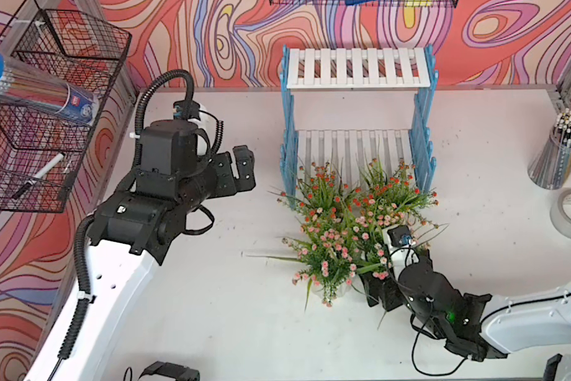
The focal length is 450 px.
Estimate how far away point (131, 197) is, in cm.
51.1
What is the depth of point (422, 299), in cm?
66.4
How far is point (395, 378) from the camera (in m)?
0.794
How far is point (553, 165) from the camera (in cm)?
97.8
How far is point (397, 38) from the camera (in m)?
1.156
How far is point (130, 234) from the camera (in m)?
0.481
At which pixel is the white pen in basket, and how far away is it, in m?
(28, 184), 0.722 m
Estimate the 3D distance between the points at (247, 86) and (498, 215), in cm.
71.4
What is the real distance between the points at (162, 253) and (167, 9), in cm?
73.8
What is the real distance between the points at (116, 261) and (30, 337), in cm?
56.7
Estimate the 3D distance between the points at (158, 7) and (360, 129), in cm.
55.8
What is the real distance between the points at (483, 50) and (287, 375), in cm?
88.6
